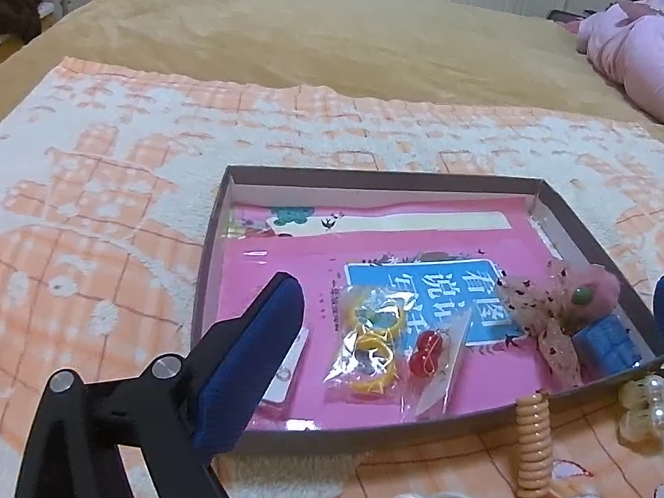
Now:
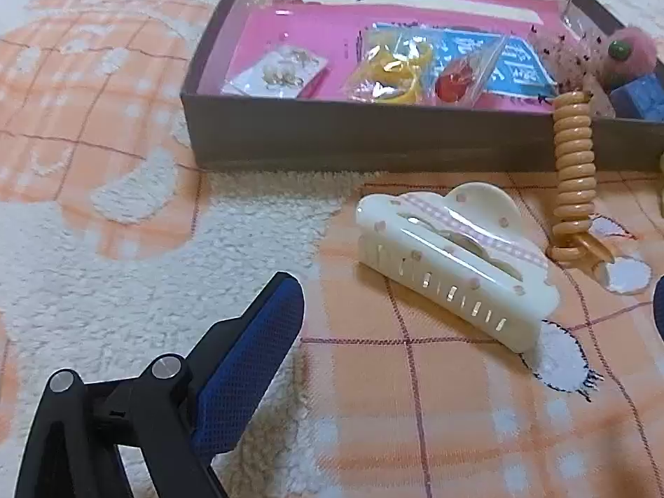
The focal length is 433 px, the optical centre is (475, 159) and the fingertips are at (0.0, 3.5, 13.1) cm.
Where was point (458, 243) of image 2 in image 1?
out of view
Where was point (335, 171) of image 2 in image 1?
[332, 454]
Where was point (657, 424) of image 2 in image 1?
out of view
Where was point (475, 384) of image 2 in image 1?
out of view
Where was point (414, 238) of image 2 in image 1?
out of view
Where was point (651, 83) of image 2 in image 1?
[610, 326]
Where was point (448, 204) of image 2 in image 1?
out of view
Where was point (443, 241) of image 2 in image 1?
out of view
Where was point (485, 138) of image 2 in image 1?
[457, 427]
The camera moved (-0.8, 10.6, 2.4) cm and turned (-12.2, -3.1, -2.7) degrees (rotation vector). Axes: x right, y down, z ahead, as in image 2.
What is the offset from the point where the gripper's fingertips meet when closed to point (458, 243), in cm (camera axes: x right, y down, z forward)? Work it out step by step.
Same point in image 1: out of view, so can't triangulate
Estimated depth: about 14.5 cm
Right of the camera = (x - centre x) * depth / focal length = (458 - 475) * 14.5 / 433 = -0.6 cm
Down from the camera = (y - centre y) * depth / focal length = (243 - 159) * 14.5 / 433 = 2.8 cm
From the fingertips = (right, down, depth) - fingertips = (-0.6, 2.8, 14.5) - (0.0, 3.5, 13.1) = (-0.6, -0.7, 1.4) cm
Between the fingers? no
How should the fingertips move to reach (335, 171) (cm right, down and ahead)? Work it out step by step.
Same point in image 1: (332, 454)
Lens distortion: too large to triangulate
Estimated depth: about 18.8 cm
Right of the camera: about -6.3 cm
Down from the camera: about 0.5 cm
From the fingertips = (right, down, depth) - fingertips = (-6.3, 0.5, 18.8) - (0.0, 3.5, 13.1) = (-6.3, -3.0, 5.7) cm
Between the fingers? no
